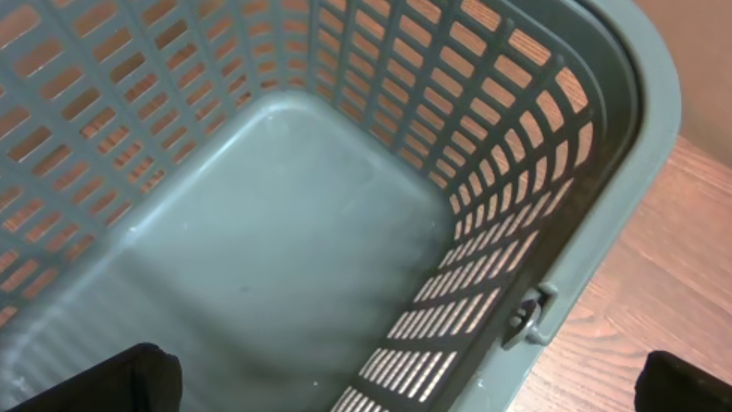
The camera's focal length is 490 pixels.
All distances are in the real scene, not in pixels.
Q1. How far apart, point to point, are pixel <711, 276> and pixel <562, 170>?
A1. about 331 mm

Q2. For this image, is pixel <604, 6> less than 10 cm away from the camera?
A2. no

